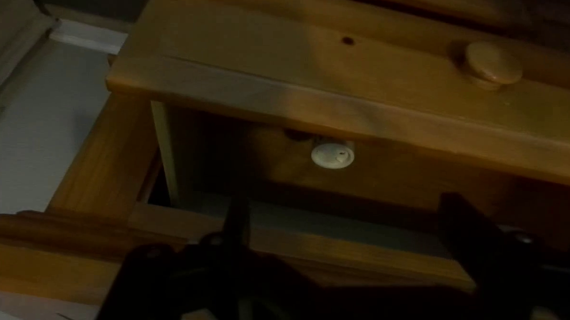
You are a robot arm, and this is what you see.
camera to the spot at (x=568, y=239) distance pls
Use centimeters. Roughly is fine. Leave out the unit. 42
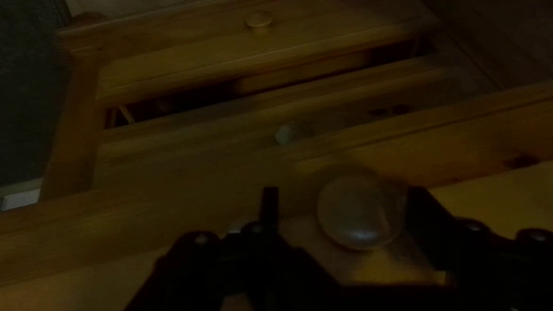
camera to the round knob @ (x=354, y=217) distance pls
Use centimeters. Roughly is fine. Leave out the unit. 17
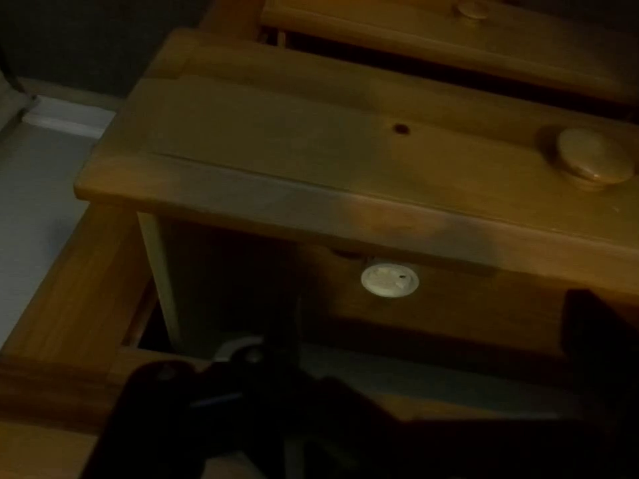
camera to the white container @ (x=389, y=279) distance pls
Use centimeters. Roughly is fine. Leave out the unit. 33
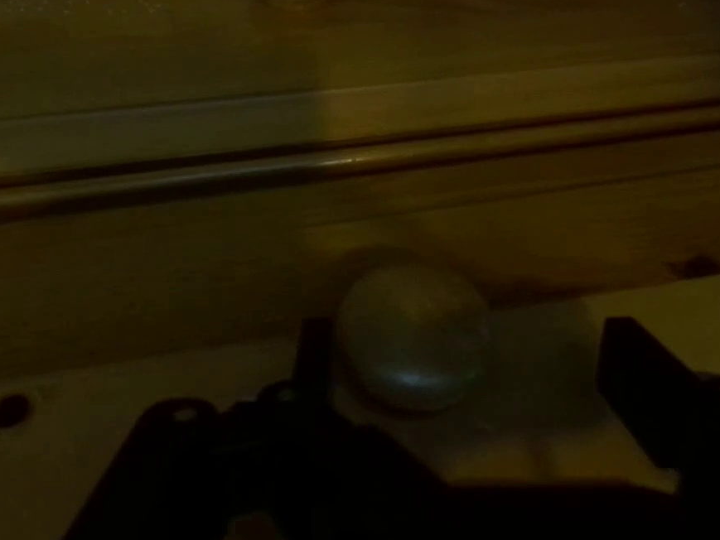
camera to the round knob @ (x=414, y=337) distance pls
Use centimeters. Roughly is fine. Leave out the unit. 16
